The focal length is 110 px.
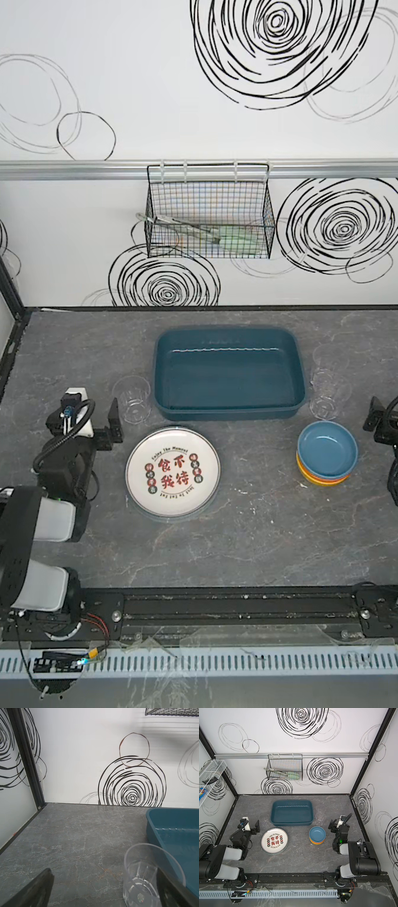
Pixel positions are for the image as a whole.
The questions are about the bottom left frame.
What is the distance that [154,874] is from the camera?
0.204m

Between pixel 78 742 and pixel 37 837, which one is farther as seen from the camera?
pixel 78 742

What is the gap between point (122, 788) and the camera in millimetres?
516

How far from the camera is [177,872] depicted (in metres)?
0.158

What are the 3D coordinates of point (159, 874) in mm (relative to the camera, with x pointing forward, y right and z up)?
(86, 48, -50)

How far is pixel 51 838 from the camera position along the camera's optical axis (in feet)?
1.088

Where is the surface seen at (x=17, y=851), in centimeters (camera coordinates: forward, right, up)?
(29.7, -21.1, -10.6)

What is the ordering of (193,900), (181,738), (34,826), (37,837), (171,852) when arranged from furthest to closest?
(181,738)
(34,826)
(37,837)
(171,852)
(193,900)

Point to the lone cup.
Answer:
(145, 871)

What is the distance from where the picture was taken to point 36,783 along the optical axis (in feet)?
1.648

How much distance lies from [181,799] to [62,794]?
0.575m

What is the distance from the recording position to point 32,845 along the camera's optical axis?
1.028 feet

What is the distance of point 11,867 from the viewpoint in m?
0.261

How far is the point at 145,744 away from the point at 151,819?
0.287 meters

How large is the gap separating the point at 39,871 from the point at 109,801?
38.2 centimetres

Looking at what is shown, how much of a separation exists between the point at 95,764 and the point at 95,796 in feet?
0.449

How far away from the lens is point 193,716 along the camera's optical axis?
0.347 metres
